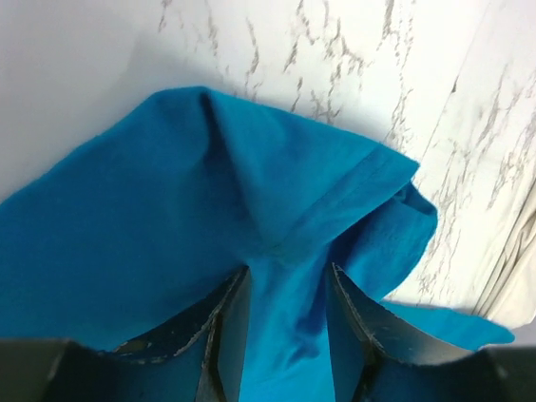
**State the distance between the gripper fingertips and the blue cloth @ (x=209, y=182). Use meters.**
0.051 m from the fingertips.

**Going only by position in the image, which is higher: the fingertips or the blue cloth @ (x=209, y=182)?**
The blue cloth @ (x=209, y=182) is higher in the image.

